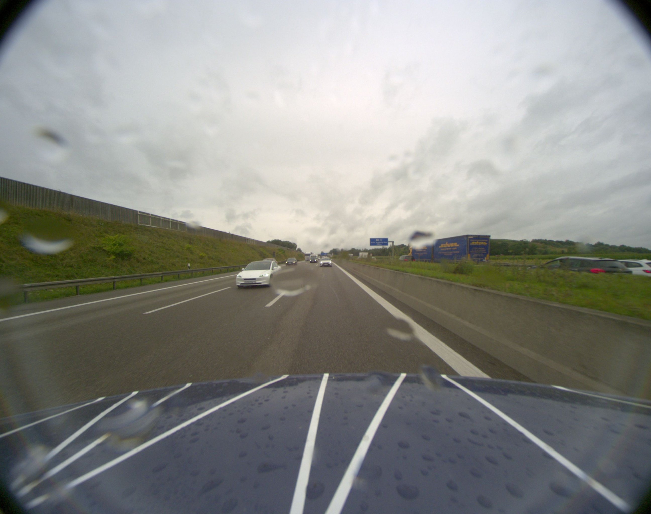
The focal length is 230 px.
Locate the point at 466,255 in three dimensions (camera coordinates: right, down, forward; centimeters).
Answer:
(1552, -45, 2544)

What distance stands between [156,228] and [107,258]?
14.6 meters

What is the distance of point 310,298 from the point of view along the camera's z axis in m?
9.21

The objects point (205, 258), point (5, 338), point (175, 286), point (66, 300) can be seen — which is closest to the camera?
point (5, 338)

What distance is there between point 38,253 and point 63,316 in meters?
12.9

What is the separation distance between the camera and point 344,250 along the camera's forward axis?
67.6m

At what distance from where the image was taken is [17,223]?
53.3 feet

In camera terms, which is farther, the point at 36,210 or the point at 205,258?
the point at 205,258

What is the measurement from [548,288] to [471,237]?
23.3 metres

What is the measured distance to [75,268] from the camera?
15.8m

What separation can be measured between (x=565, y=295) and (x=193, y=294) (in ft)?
43.4

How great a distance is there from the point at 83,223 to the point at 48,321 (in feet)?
70.4

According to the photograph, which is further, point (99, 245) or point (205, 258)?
point (205, 258)

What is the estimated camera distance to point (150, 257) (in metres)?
23.4

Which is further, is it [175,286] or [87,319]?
[175,286]

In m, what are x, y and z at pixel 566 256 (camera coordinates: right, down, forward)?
(81.39, -1.07, 77.58)

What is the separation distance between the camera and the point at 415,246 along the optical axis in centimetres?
4022

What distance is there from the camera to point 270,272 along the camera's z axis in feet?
42.4

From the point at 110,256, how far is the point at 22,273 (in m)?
6.55

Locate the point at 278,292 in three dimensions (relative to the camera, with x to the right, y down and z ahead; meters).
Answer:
(-2.29, 1.58, 10.92)

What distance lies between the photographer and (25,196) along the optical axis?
19163 mm

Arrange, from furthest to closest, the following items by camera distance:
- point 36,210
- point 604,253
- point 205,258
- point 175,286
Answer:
1. point 604,253
2. point 205,258
3. point 36,210
4. point 175,286

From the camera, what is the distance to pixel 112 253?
19377 mm
